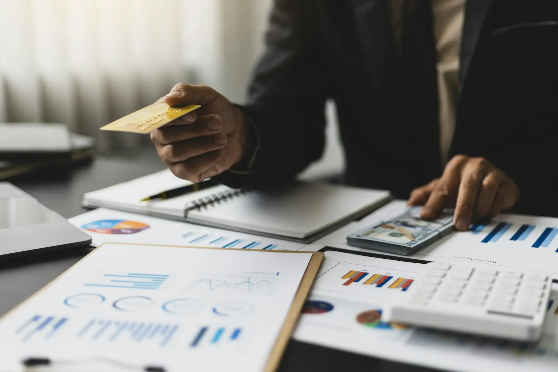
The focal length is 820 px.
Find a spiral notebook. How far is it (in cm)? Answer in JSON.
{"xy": [245, 205], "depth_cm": 91.8}
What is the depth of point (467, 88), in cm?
108.5
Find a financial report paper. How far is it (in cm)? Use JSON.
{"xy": [168, 232], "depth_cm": 84.2}
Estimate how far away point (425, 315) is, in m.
0.625
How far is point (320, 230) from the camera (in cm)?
84.0
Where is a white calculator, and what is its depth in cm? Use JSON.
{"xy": [476, 300], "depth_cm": 63.7}
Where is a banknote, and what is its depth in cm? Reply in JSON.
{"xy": [403, 232], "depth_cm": 82.0}
